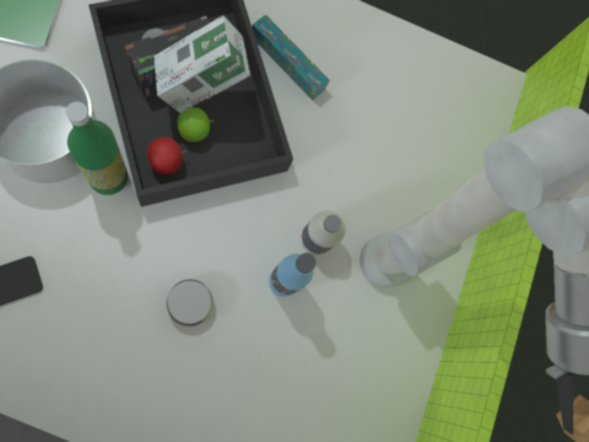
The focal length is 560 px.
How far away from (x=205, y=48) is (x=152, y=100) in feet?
0.670

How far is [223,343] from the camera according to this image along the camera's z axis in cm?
103.9

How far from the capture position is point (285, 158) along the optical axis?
106.5cm

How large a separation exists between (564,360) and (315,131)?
2.164ft

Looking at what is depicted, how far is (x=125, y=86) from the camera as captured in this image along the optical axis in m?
1.120

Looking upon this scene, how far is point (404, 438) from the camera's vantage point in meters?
1.056

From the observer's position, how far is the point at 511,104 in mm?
1266

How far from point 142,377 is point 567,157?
0.777 meters

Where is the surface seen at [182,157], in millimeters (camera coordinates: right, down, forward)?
(-223, -127, 1106)

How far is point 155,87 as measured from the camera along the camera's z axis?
1108 mm

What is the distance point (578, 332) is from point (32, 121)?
98.6 cm

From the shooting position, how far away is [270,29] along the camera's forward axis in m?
1.157

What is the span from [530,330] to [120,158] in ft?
4.984

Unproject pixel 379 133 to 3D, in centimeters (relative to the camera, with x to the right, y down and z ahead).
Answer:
(17.9, -18.6, 119.5)

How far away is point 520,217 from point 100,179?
750 millimetres

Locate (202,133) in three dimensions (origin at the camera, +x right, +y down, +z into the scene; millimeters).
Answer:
(-178, -169, 1073)

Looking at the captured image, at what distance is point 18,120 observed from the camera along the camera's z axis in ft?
3.497

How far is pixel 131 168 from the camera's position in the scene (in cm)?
101.0
